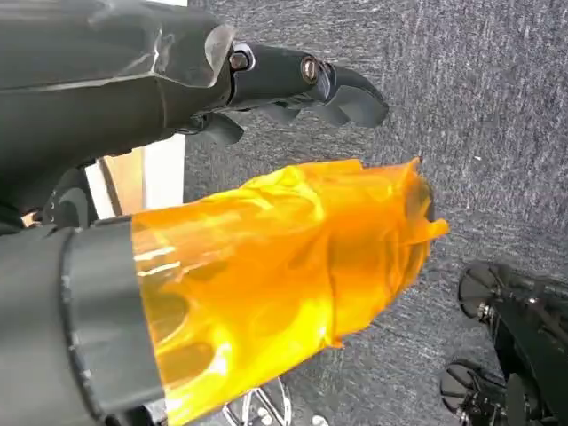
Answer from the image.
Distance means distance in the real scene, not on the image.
Operator: Checking: how far is the spot at pixel (x=528, y=293) from the spot at pixel (x=464, y=269)?
Robot: 9.1 cm
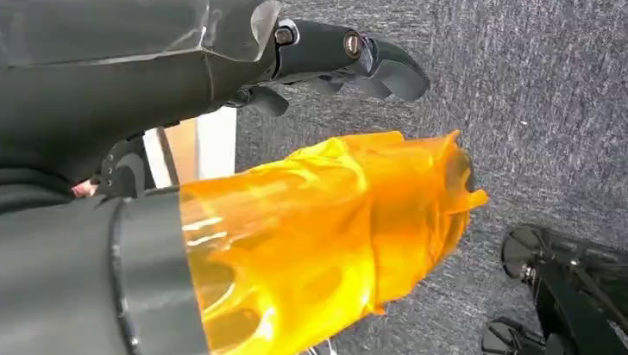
Operator: Checking: how far is the spot at pixel (x=460, y=60) from the spot at pixel (x=455, y=110)?
Robot: 7.8 cm
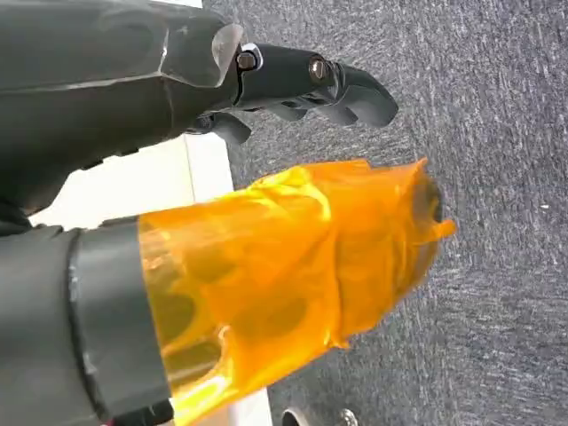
Operator: Checking: how far is the spot at pixel (x=400, y=387) from the spot at pixel (x=523, y=377)?
Robot: 22.3 cm
